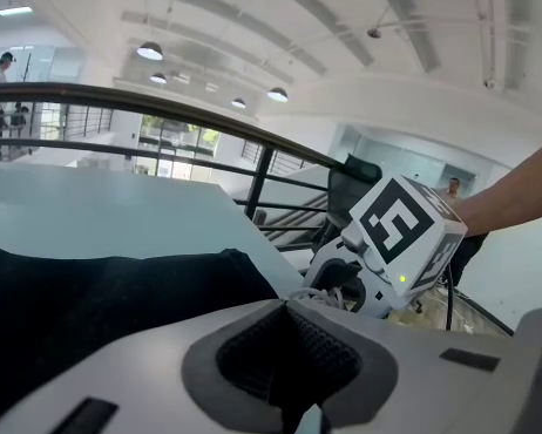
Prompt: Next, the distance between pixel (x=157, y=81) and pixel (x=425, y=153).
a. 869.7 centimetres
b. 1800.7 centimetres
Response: a

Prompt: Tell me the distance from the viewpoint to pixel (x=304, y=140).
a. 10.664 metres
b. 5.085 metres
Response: b

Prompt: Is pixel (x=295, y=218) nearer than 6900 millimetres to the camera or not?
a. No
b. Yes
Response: b

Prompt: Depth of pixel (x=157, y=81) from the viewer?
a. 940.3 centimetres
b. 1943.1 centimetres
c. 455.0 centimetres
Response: c

